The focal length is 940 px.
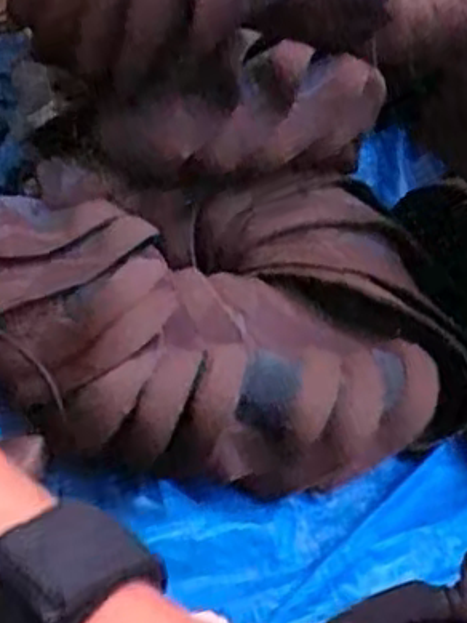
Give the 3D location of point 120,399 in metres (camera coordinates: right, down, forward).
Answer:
(-0.091, 0.071, 0.763)

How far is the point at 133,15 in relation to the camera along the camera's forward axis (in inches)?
35.92

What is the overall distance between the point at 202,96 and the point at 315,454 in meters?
0.363

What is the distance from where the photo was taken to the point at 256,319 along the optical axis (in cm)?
82.4

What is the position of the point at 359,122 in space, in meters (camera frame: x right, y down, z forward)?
(0.130, -0.196, 0.978)

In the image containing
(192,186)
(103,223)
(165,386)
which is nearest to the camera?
(165,386)

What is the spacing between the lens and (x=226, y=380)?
0.775 meters

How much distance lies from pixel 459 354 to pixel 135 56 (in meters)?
0.441

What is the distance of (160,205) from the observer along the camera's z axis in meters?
0.940

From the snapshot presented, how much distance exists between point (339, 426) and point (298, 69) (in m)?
0.332

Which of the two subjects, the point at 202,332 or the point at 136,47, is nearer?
the point at 202,332

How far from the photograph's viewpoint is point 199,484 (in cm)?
77.4

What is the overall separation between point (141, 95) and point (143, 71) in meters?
0.028

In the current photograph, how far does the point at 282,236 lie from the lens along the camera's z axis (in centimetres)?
90.6

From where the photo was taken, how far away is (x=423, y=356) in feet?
2.797

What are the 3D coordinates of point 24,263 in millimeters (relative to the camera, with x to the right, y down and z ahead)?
(-188, -43, 835)

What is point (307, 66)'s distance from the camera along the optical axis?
886 mm

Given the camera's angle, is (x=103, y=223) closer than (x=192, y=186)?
Yes

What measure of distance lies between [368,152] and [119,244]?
444 mm

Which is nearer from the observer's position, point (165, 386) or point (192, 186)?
point (165, 386)

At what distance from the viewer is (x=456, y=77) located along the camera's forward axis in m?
1.035

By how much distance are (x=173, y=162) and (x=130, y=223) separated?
0.418 ft

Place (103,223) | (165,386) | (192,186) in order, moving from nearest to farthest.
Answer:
(165,386), (103,223), (192,186)
